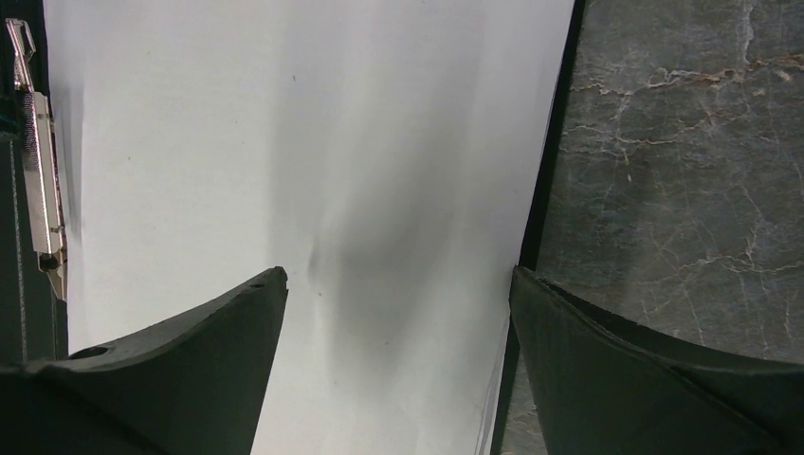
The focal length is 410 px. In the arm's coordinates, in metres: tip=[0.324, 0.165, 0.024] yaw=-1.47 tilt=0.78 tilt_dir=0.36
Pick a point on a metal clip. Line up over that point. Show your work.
Metal clip: at (40, 170)
Spot straight below the gripper: (405, 268)
Gap right in the image ≈ -0.174 m
Gap up in the image ≈ 0.039 m
Image right, in the arm's axes = (cos(yaw), sin(yaw)) = (cos(-1.47), sin(-1.47)) = (0.101, -0.995)
Image up, in the arm's axes = (-sin(yaw), cos(yaw)) = (0.995, 0.101)
Move = gap right × image right + gap up × image up = -0.174 × (0.101, -0.995) + 0.039 × (0.995, 0.101) = (0.021, 0.177) m
Target = tip + move = (0.324, 0.165) + (0.021, 0.177) = (0.345, 0.342) m
Length of the move = √(0.021² + 0.177²) = 0.178 m
Lined up already (within 0.02 m)? 0.178 ≥ 0.02, so no
